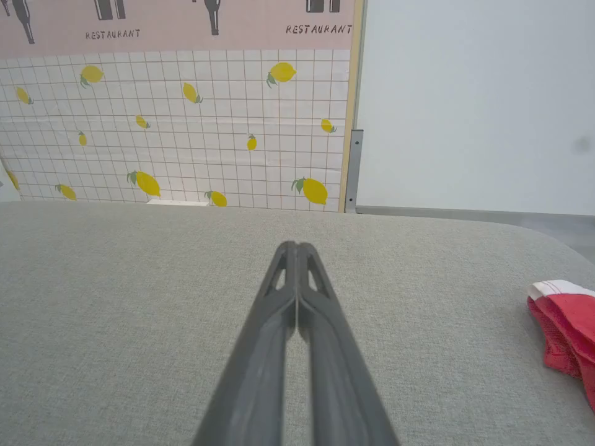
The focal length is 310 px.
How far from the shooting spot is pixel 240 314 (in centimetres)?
29.1

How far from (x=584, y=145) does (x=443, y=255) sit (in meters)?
0.997

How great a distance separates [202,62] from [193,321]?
2.686ft

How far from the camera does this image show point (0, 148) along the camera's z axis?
1.062 metres

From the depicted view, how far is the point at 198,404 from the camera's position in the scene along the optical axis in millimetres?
220

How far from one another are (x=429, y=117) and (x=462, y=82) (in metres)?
0.129

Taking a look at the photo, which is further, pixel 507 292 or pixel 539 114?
pixel 539 114

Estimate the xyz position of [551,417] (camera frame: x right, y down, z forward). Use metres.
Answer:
(0.178, 0.136, 0.213)

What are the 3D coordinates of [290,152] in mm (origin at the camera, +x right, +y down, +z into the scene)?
(-19, -220, 956)

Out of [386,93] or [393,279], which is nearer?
[393,279]

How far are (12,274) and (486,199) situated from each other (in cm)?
127.3

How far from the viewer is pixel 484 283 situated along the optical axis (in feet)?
1.125

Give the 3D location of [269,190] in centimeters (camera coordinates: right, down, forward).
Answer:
(-9.2, -10.8, 102.5)

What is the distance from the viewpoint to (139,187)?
1077 mm

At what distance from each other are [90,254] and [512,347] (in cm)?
46.3

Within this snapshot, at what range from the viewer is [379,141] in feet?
3.424

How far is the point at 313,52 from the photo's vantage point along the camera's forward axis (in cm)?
82.9

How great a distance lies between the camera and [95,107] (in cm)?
95.3

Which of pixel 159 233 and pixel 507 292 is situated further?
pixel 159 233

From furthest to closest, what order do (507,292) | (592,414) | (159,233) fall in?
(159,233)
(507,292)
(592,414)

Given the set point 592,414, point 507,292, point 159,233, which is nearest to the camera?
point 592,414

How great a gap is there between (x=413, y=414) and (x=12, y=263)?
46.3 centimetres

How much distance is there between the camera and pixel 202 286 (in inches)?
12.81
